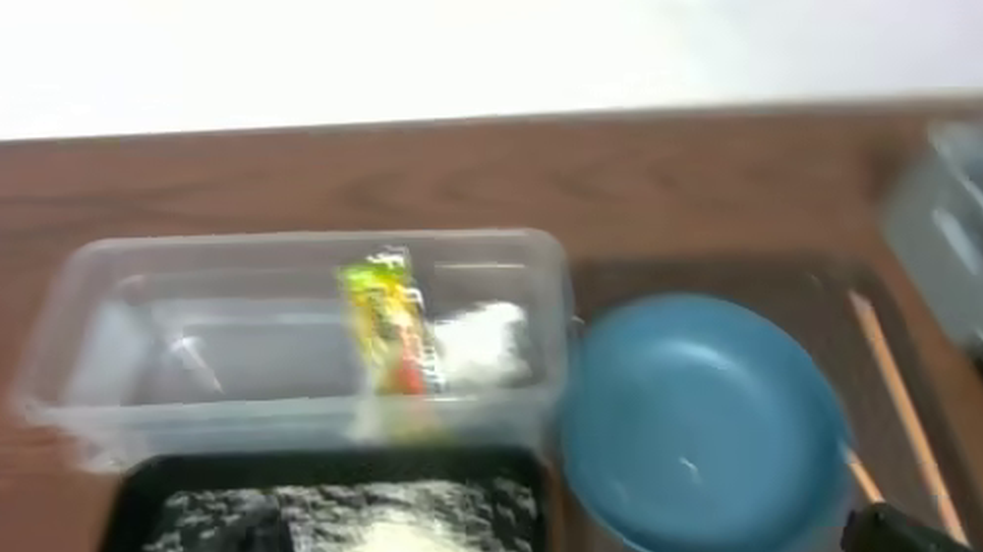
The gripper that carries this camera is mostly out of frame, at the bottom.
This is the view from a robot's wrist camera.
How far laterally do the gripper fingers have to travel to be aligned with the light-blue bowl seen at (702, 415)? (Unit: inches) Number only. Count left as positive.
-4.1
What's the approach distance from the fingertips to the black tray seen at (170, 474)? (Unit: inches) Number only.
10.0
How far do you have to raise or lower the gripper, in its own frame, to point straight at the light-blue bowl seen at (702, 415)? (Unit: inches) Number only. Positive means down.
8.2
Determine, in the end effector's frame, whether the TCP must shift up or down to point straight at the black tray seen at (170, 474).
down
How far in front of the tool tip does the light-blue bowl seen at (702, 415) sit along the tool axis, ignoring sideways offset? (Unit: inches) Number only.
13.0
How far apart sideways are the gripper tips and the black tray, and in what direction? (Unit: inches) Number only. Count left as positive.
10.1
